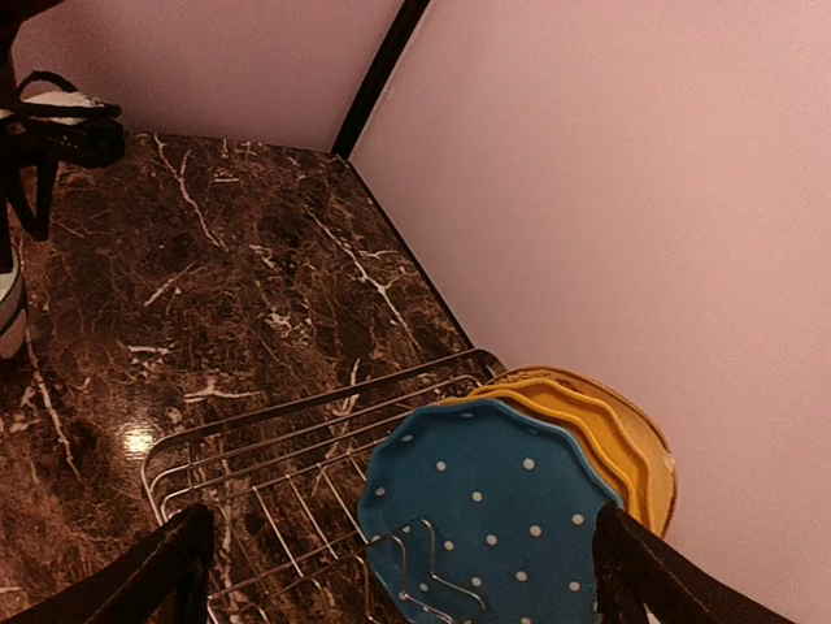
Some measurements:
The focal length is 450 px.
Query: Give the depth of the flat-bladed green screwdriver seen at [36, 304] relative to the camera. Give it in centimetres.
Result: flat-bladed green screwdriver not found
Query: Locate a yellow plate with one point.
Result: [621, 434]
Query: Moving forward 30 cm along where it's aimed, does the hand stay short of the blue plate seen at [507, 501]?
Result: no
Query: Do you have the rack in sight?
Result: yes
